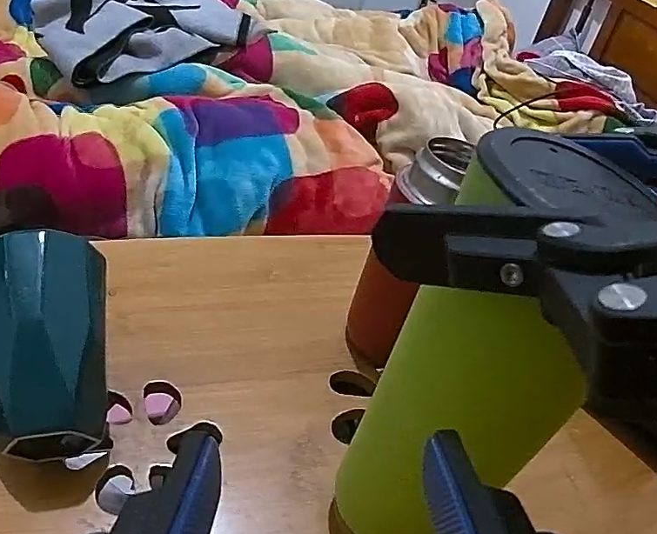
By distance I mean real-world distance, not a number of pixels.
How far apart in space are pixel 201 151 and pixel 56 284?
1.128ft

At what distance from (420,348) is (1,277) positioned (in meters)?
0.172

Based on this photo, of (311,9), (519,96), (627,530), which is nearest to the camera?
(627,530)

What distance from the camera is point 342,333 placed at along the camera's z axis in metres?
0.322

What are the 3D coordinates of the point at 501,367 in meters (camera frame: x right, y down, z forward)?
(0.045, 0.025, 0.131)

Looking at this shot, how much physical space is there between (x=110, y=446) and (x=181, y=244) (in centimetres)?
15.9

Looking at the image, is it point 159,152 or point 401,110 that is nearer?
point 159,152

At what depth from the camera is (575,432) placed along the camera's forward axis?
0.301m

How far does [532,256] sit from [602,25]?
1705 millimetres

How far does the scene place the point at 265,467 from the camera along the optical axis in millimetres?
238

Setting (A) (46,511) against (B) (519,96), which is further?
(B) (519,96)

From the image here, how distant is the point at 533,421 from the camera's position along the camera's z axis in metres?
0.141

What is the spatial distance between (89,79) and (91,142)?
22.1cm

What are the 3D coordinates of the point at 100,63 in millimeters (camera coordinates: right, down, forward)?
(-301, -277, 632)

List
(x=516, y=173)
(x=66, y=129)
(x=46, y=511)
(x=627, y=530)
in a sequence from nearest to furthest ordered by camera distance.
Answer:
(x=516, y=173) → (x=46, y=511) → (x=627, y=530) → (x=66, y=129)

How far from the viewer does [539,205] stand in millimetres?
111

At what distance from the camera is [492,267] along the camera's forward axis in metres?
0.106

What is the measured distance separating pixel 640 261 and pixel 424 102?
65.9cm

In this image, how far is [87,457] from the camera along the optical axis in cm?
21.7

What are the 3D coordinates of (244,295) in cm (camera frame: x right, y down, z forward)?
(-5.1, 1.7, 32.7)

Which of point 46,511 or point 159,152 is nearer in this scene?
point 46,511

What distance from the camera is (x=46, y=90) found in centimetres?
66.4

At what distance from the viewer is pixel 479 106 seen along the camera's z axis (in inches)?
35.15
